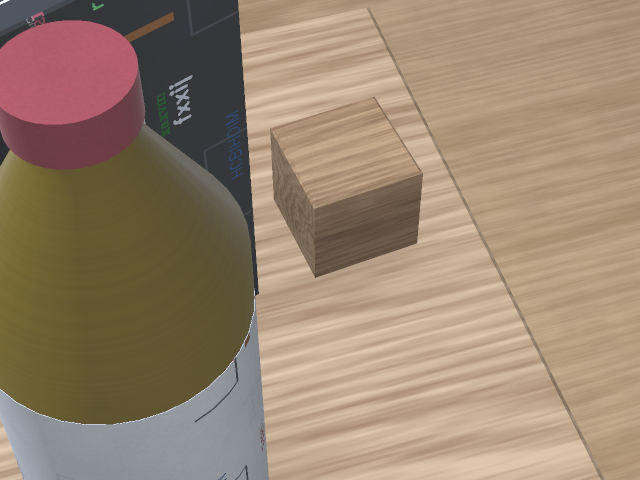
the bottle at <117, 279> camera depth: 0.28 m
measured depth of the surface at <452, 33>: 1.53 m
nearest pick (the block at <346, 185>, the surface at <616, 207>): the block at <346, 185>
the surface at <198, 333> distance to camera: 0.29 m
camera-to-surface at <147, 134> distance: 0.28 m
